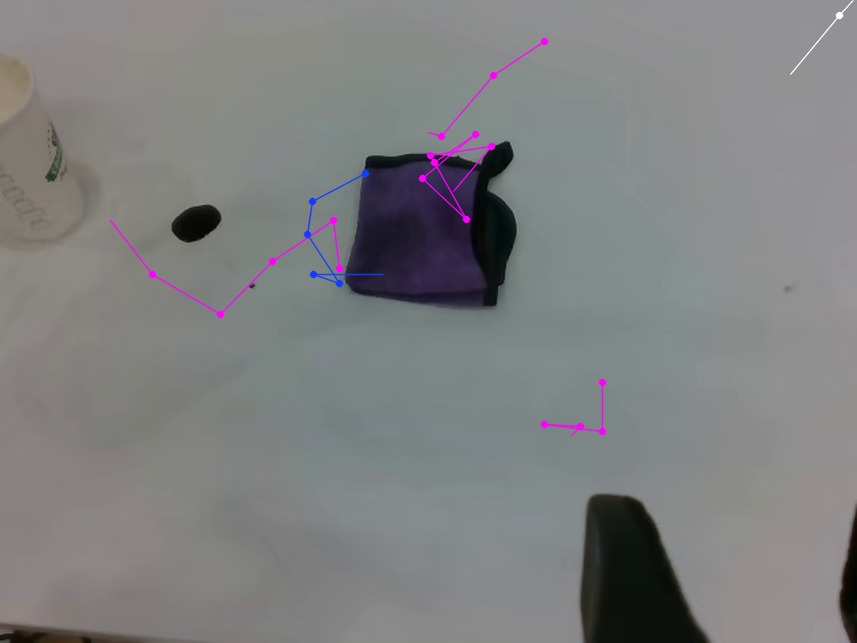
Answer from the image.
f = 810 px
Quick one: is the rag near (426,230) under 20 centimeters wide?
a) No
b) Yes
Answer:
b
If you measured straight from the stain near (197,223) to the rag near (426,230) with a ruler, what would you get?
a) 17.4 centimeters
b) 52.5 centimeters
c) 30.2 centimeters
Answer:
a
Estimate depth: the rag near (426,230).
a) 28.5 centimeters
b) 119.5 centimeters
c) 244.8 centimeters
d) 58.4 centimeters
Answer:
d
